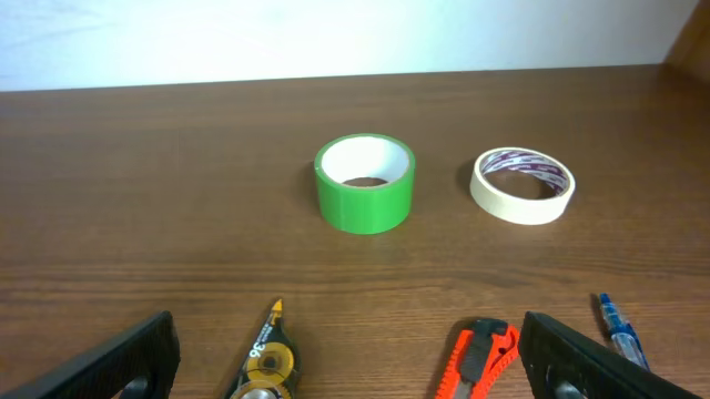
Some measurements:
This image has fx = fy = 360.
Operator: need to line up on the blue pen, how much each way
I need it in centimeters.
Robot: right 18 cm; down 11 cm
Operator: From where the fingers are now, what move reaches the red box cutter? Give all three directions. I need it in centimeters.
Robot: right 8 cm; down 11 cm; forward 9 cm
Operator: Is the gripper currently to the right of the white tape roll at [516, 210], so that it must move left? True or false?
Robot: false
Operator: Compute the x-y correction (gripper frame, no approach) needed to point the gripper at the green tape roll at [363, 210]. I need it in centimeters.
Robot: right 1 cm; down 6 cm
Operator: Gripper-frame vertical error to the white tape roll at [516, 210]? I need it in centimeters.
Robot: down 7 cm
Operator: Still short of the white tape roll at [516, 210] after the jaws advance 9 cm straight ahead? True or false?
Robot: true
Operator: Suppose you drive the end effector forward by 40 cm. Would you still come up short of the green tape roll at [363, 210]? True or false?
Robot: false
